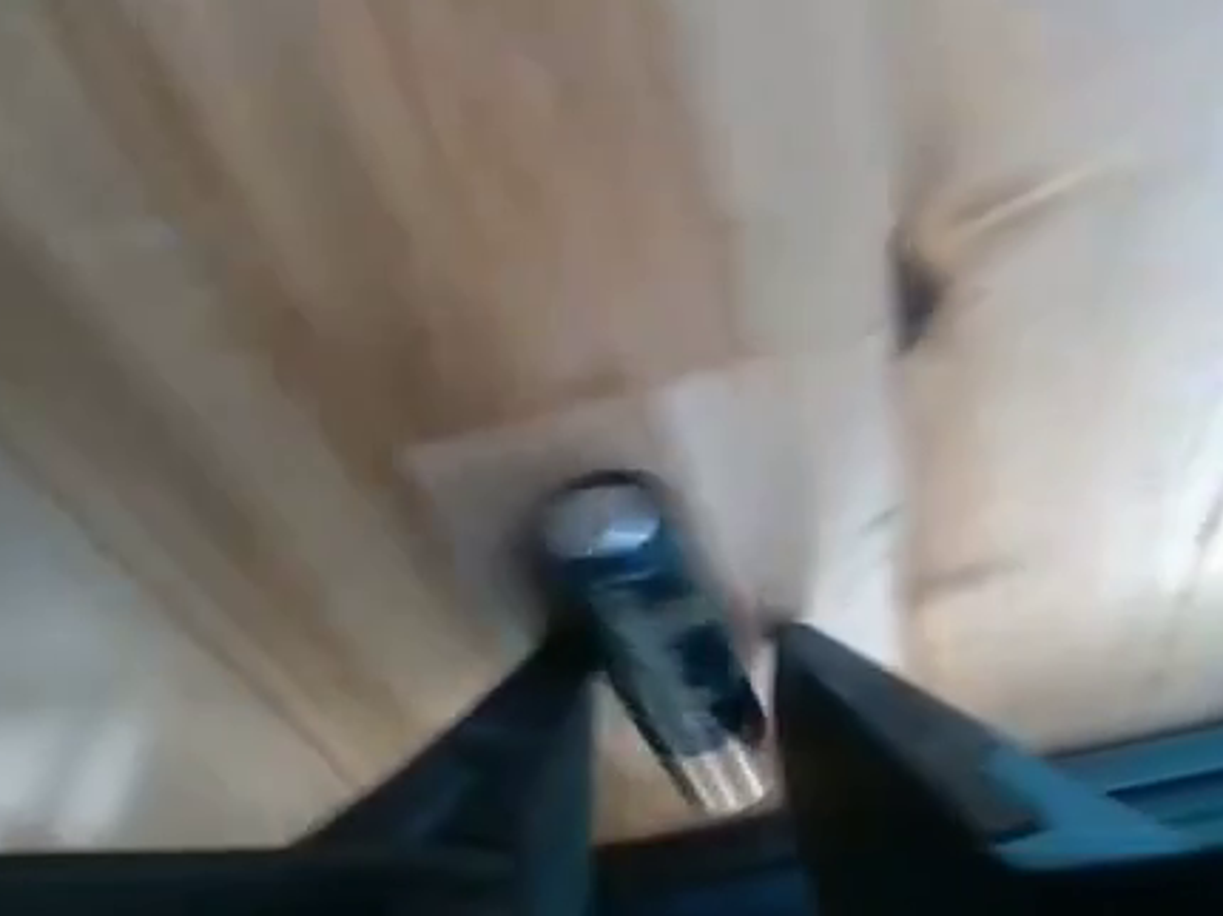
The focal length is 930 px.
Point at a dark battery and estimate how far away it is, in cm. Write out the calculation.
Position in the image: (658, 641)
Endpoints: (606, 677), (724, 608)
Apparent size = √((724 − 606)² + (677 − 608)²) = 137 px
Actual size ≈ 1.5 cm
Depth = focal length × actual size ÷ apparent size = 930 × 1.5 ÷ 137 = 10.2 cm
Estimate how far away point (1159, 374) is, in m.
0.080
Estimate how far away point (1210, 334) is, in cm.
7.8
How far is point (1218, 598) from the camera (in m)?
0.106
